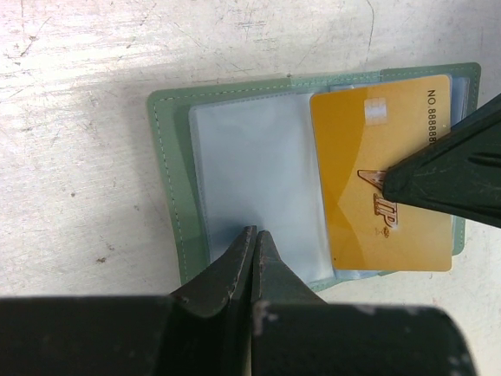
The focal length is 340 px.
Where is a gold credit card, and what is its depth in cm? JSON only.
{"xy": [368, 128], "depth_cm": 13.9}
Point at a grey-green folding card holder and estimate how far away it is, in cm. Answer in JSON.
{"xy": [170, 105], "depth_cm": 13.0}
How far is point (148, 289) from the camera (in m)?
0.15
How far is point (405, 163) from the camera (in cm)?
13.4
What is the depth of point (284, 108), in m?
0.14
